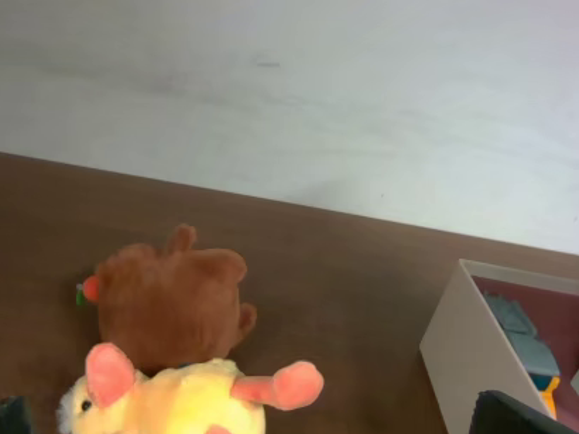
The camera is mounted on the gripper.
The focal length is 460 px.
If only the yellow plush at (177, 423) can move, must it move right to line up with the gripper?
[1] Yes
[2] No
[1] Yes
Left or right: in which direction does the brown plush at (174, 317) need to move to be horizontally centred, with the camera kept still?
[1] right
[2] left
[1] right
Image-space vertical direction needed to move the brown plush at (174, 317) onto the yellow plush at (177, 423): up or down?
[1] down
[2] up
[1] down
